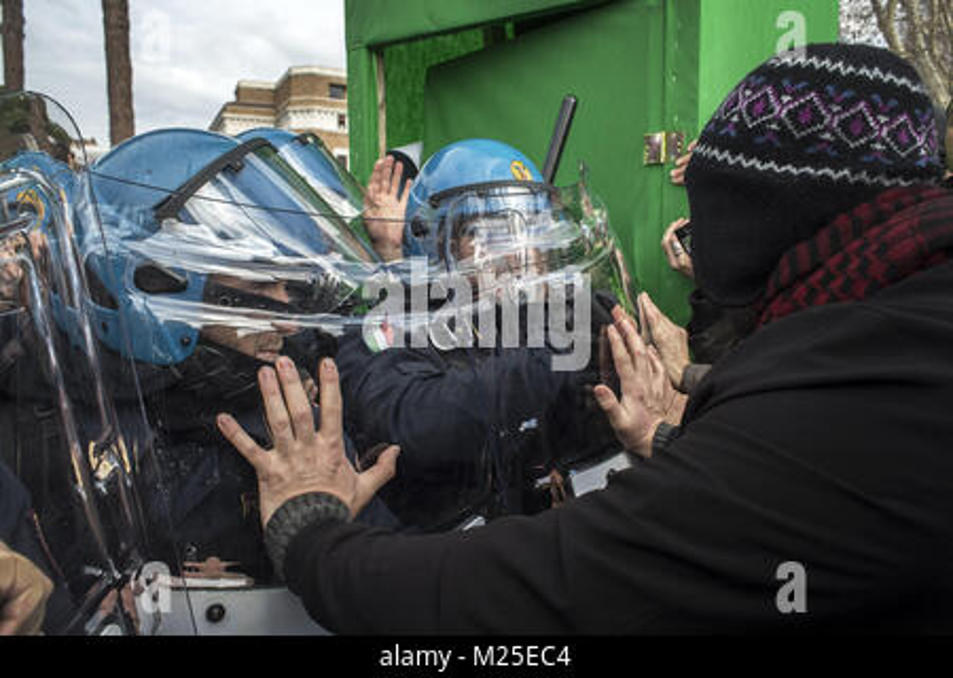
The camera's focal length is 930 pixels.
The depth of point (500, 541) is 84.6 centimeters.
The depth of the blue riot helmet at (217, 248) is 102.2 centimeters.
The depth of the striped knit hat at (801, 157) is 90.4 centimeters.
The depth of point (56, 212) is 91.2 centimeters.
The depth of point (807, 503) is 76.5 centimeters.
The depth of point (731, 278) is 99.5 centimeters.
